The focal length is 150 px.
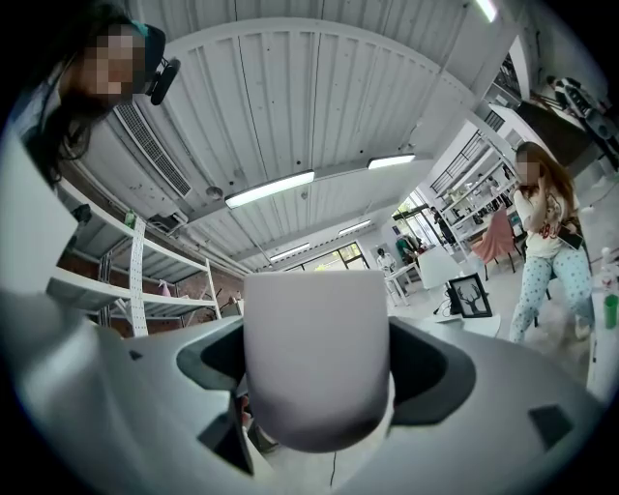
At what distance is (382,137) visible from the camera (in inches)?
81.73

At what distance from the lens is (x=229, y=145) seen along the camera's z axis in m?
1.351

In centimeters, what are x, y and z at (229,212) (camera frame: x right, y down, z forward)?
(-144.9, -58.0, 226.6)

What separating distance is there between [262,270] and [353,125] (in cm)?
504.8

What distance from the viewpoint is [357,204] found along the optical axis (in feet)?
12.899

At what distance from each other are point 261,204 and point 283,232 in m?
1.297

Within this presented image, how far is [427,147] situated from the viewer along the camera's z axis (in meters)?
2.567

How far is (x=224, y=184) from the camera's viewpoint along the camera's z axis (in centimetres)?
177.6

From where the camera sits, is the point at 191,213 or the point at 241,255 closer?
the point at 191,213

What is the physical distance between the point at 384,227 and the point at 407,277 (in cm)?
297.3

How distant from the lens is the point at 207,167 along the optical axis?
4.726 feet

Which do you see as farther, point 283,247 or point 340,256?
point 340,256

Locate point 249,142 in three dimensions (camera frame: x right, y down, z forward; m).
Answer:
(-0.772, -1.235, 1.434)

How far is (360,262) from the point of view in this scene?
215.75 inches

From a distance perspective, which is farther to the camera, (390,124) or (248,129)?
(390,124)

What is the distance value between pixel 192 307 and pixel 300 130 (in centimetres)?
251.0

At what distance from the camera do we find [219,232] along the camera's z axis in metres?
2.571
